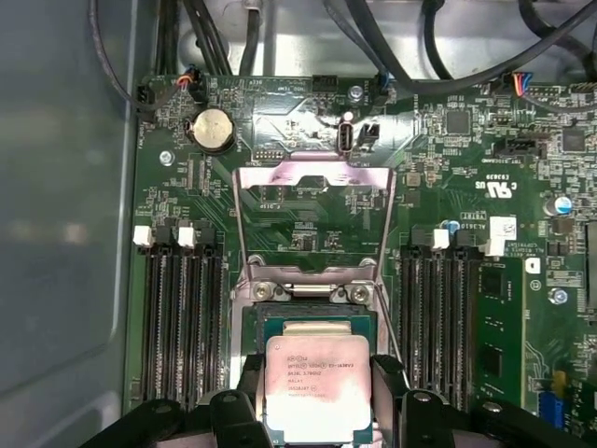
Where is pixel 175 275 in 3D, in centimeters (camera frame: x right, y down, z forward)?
(-5.9, 2.3, 18.1)

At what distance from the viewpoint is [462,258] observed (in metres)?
0.17

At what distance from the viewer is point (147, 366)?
0.18 m

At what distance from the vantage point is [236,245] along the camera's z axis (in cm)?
18.4

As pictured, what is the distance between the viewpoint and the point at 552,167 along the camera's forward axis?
0.601ft

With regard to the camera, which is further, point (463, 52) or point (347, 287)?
point (463, 52)

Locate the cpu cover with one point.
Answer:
[280,175]

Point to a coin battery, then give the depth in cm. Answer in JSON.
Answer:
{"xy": [213, 128], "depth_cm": 18.2}

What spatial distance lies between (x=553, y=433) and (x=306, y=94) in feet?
0.54

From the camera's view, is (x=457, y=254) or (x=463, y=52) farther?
(x=463, y=52)

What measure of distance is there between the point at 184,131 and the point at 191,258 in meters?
0.06

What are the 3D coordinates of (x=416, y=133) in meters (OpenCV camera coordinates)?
(0.061, -0.047, 0.186)

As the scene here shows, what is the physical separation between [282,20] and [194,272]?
0.478 feet

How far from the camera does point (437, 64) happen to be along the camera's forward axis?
0.630 feet

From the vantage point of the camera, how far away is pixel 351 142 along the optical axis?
17.4 centimetres

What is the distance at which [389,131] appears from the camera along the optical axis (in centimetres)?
18.6

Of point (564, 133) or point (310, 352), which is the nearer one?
point (310, 352)

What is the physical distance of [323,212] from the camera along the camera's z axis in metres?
0.18

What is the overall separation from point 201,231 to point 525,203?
0.16 m
